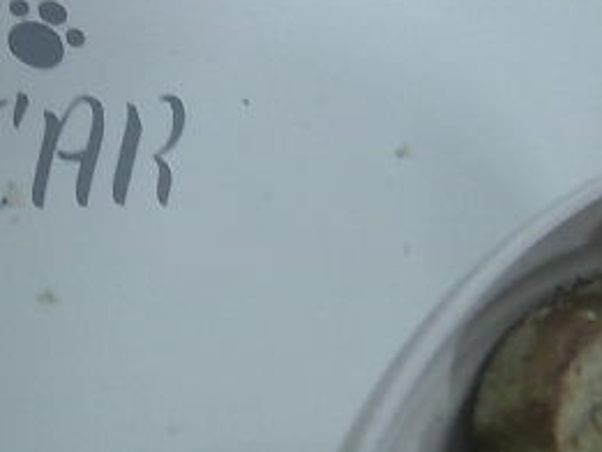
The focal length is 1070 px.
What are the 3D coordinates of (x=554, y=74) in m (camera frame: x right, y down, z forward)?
(0.077, -0.046, 0.339)

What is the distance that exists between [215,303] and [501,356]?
0.106 m

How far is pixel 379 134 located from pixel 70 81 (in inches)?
3.52

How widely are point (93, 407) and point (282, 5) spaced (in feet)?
0.414

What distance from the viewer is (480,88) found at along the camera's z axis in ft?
1.074

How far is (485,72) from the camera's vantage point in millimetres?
329

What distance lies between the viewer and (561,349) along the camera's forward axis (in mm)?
182

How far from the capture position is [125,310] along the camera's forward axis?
0.271 metres

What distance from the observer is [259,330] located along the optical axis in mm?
283

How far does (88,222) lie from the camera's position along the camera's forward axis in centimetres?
27.2

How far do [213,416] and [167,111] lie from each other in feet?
0.269

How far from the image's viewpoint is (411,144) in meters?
0.314

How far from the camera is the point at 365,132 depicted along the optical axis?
309 mm

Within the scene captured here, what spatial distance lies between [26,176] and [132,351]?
52mm

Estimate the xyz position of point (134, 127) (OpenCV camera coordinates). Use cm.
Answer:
(-4.4, -2.6, 28.3)

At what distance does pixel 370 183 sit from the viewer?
1.003 ft

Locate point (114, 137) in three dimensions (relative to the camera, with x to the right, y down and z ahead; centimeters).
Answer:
(-4.9, -2.3, 28.0)

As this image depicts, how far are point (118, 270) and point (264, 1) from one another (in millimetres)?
90
